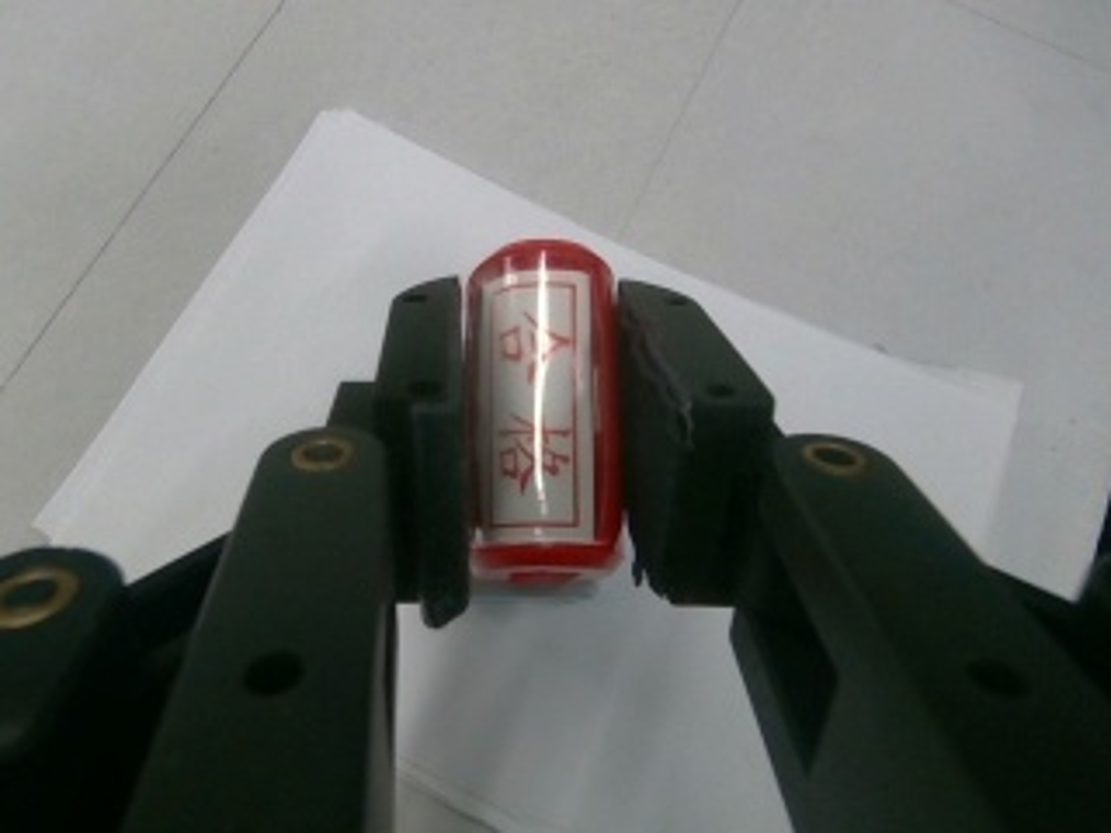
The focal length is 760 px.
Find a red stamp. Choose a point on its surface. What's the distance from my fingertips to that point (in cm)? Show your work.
Where the fingertips would meet: pixel (519, 384), depth ≈ 10.8 cm
Red stamp: pixel (539, 418), depth ≈ 10.4 cm
Forward = object depth - fingertip depth = 10.4 - 10.8 = -0.4 cm
Right of the fingertips ≈ 0.3 cm
Down from the fingertips ≈ 0.5 cm
Distance = √(forward² + right² + down²) = √((-0.4)² + 0.3² + 0.5²) = 0.7 cm
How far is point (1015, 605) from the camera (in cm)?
6.0
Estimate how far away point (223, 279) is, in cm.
14.8
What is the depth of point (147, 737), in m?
0.064
